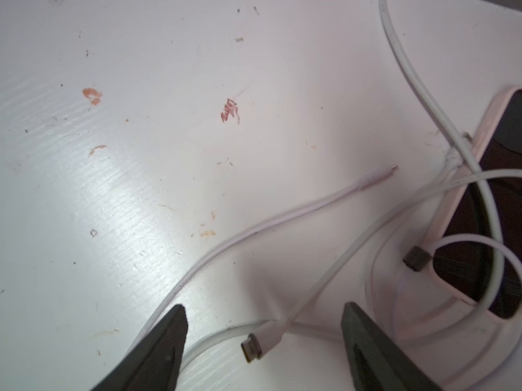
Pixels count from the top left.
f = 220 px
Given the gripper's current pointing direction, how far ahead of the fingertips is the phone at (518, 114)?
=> 10.7 centimeters.
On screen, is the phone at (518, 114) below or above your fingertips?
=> Above.
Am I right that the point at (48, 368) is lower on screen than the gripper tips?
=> Yes.
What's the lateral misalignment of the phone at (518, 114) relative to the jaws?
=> 18.8 centimeters right.
